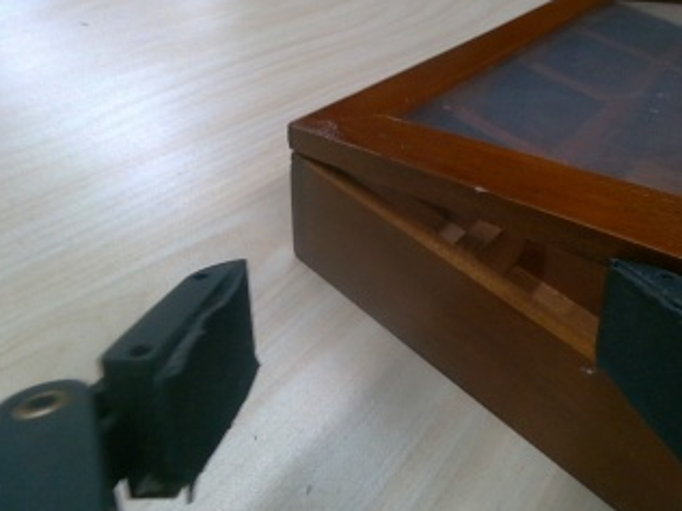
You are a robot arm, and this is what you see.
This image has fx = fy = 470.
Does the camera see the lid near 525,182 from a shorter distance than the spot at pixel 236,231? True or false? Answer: True.
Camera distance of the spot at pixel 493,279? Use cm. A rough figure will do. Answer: 13 centimeters.
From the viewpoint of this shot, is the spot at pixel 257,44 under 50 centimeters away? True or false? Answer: True.
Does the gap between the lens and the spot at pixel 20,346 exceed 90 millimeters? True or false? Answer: True.
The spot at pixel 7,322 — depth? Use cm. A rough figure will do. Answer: 17 centimeters.
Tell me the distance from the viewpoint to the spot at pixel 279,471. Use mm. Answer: 142 millimeters.
